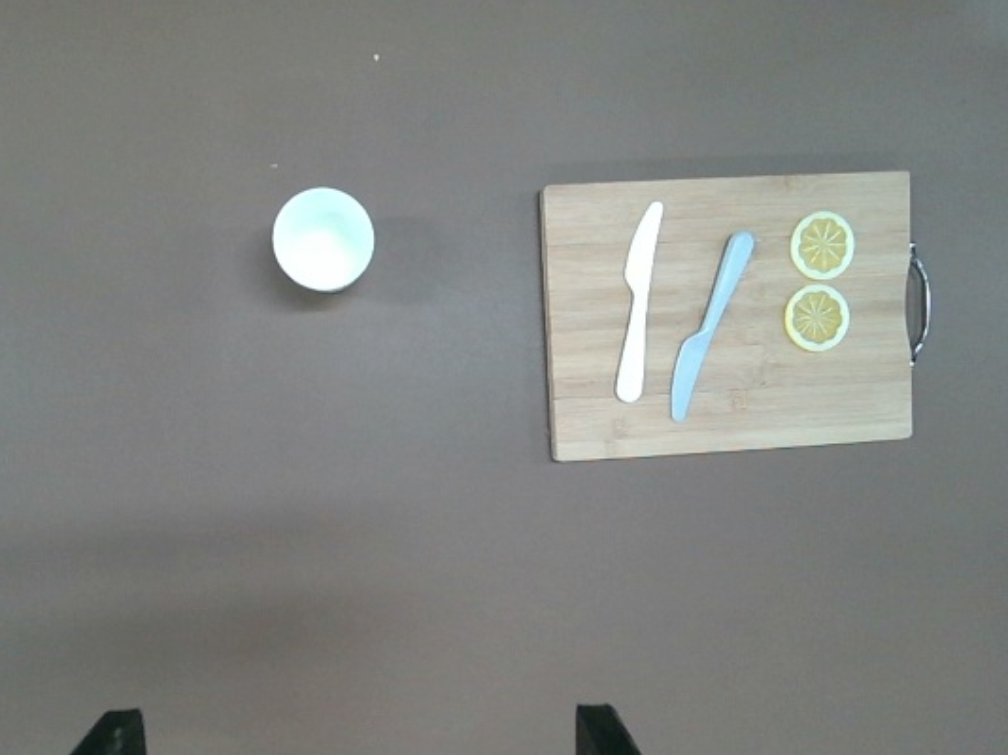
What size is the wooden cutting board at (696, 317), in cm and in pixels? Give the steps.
Real size ≈ 32.5 cm
Edge pixels: (545, 323), (902, 309)
Size in the image = √((902 - 545)² + (323 - 309)²) = 357 px
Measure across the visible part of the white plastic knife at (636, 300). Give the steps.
Real size ≈ 16.8 cm
Edge pixels: (625, 400), (648, 207)
Size in the image = √((648 - 625)² + (400 - 207)²) = 194 px
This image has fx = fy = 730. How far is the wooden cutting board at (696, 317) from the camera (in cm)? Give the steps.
Distance = focal length × real size / size in the image = 730 × 32.5 / 357 = 66.5 cm
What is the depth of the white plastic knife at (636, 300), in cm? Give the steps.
Distance = focal length × real size / size in the image = 730 × 16.8 / 194 = 63.2 cm
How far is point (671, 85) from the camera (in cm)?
63.7
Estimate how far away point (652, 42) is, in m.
0.634
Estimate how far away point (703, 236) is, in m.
0.633
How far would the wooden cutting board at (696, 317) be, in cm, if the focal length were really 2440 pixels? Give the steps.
Distance = focal length × real size / size in the image = 2440 × 32.5 / 357 = 222.1 cm
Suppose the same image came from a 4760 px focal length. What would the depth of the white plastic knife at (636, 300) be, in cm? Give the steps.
Distance = focal length × real size / size in the image = 4760 × 16.8 / 194 = 412.2 cm
